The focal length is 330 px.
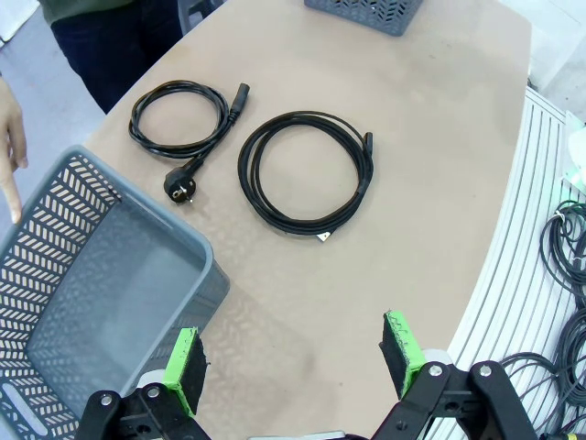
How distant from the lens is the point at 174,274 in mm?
378

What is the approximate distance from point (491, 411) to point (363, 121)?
0.425m

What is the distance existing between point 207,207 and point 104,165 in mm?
145

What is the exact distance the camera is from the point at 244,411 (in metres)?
0.334

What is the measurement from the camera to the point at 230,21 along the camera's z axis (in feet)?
1.654

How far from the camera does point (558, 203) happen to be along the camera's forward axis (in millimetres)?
574

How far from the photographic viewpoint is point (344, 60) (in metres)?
0.475

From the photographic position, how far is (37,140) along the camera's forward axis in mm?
1388

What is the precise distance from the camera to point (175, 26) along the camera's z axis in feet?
2.285

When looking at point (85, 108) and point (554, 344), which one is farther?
point (85, 108)

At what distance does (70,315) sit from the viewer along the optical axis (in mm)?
357

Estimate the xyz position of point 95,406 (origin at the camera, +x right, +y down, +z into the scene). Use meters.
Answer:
(-0.063, 0.053, 0.080)

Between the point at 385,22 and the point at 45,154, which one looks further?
the point at 45,154

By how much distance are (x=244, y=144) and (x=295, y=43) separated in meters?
0.229

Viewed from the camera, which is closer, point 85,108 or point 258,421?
point 258,421

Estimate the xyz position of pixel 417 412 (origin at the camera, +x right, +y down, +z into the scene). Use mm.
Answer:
(32, 47, 77)

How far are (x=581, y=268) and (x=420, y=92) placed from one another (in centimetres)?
50.8

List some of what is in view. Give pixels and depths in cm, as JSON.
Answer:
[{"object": "plugged coil", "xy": [175, 188], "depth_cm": 37.9}, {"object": "larger coil", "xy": [367, 175], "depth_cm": 39.9}]
